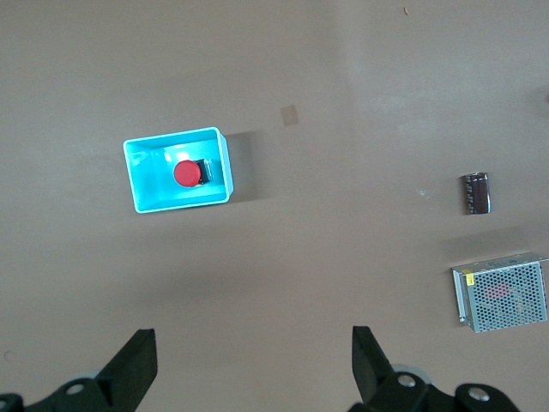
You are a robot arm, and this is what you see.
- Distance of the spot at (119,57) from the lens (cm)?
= 53.7
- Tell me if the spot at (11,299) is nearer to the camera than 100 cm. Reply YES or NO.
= YES
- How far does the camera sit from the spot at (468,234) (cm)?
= 54.2
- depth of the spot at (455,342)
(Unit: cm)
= 56.9
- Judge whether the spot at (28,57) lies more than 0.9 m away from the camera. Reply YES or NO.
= NO
